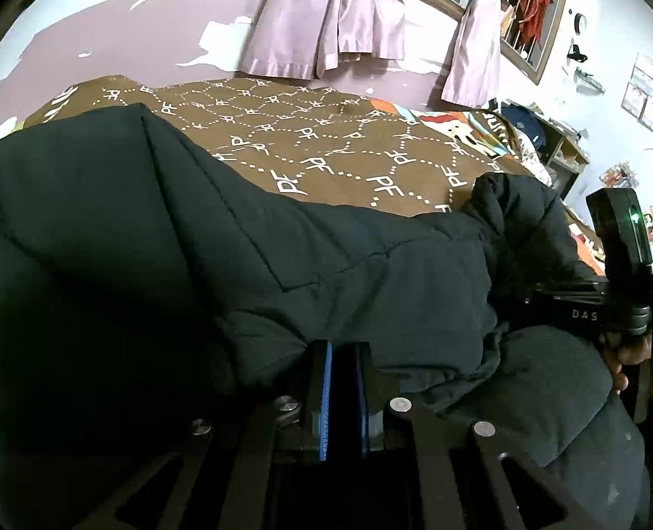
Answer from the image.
Prompt: Say which is nearer to the lens: pixel (415, 421) or pixel (522, 299).
Response: pixel (415, 421)

Prompt: If I'm looking through this camera, how far away is pixel (180, 197)?
Response: 9.5 cm

Prompt: How far does pixel (262, 320) lie from the point of view of this shot?
Response: 10.7 cm

Prompt: Estimate the real-world distance between pixel (171, 185) and pixel (522, 299).
Response: 22.4 cm

Prompt: Given pixel (206, 126) and pixel (377, 399), return the one farther from the camera.
Response: pixel (206, 126)

